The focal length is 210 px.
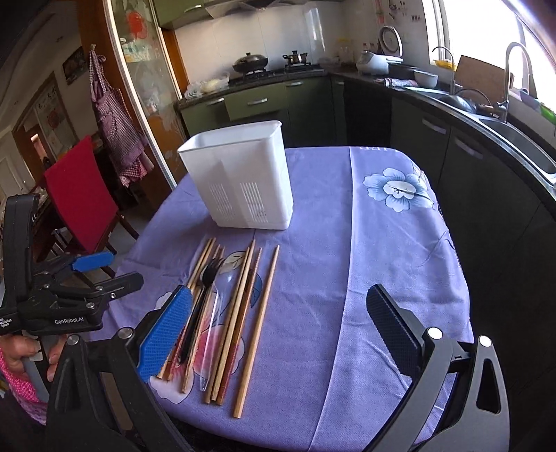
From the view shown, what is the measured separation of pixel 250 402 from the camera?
0.566 ft

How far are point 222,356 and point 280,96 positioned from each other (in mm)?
1666

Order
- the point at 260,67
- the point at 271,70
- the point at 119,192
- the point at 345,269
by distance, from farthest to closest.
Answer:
the point at 119,192, the point at 271,70, the point at 260,67, the point at 345,269

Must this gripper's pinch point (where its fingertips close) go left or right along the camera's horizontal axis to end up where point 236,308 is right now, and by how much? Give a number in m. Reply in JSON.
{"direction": "left", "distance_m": 0.050}

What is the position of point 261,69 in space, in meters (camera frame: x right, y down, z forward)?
(-0.131, -1.418, 1.510)

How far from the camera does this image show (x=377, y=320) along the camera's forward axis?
9.4 centimetres

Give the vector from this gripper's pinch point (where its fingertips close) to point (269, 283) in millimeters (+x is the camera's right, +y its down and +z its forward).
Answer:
(-10, 34, 144)

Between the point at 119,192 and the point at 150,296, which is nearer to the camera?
the point at 150,296

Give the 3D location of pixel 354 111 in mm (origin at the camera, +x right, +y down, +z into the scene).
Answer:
(524, -787, 1196)

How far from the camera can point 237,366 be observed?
206mm

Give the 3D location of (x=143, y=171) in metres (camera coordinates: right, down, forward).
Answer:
(-0.904, -0.399, 1.224)

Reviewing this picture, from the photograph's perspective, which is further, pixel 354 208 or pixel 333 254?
pixel 354 208

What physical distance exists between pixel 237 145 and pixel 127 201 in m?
2.486

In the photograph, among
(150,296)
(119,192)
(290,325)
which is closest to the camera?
(290,325)

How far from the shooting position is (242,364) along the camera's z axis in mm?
206

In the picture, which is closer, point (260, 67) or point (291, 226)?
point (291, 226)

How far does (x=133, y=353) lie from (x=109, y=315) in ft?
1.098

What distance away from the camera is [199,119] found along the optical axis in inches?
60.27

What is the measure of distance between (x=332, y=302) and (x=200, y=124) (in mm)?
1794

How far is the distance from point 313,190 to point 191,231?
24.2 cm

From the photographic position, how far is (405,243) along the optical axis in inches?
10.67

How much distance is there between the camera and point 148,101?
105.2cm

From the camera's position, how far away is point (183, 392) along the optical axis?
0.604 ft

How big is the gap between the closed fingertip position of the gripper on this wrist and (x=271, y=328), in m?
0.130

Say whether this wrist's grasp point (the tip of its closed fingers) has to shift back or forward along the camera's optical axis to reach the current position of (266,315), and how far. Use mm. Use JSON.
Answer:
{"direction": "forward", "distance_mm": 115}

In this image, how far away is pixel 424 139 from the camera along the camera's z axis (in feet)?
2.096

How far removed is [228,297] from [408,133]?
3.099 feet
